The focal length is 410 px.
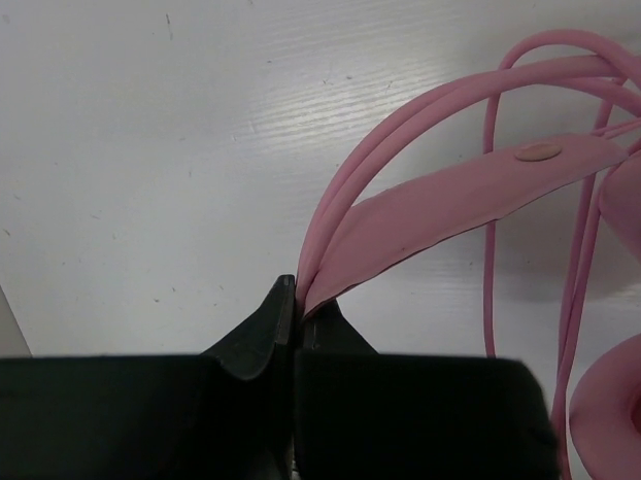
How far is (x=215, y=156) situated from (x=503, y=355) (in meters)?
0.254

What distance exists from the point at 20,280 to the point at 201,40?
0.338 meters

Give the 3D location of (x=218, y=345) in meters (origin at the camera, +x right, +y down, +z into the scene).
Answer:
(-0.022, 0.023, 0.087)

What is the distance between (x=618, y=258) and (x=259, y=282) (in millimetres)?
247

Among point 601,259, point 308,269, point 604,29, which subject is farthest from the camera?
point 601,259

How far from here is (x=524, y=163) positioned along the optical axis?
0.118 m

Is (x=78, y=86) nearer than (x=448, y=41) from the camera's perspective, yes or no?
No

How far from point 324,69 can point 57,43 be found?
222 millimetres

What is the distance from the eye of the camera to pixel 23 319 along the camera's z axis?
453 mm

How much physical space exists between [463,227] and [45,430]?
3.85 inches

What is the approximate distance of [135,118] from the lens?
31.6 cm

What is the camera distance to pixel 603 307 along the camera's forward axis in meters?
0.250

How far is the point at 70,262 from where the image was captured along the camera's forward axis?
39.6 centimetres

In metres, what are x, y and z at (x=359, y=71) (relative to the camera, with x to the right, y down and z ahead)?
(0.024, -0.105, 0.252)

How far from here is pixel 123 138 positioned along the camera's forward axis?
12.83 inches

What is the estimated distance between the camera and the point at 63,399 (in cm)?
3.2

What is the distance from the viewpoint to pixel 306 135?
0.906 feet

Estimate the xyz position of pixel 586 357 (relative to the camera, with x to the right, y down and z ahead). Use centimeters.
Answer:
(17.7, 7.8, 26.4)

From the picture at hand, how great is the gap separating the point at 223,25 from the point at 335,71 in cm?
8.4

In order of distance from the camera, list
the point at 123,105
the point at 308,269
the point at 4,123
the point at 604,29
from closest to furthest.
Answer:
the point at 308,269
the point at 604,29
the point at 123,105
the point at 4,123

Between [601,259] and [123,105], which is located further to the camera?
[123,105]

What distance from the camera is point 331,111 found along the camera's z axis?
0.265m

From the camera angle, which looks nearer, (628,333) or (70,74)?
(628,333)
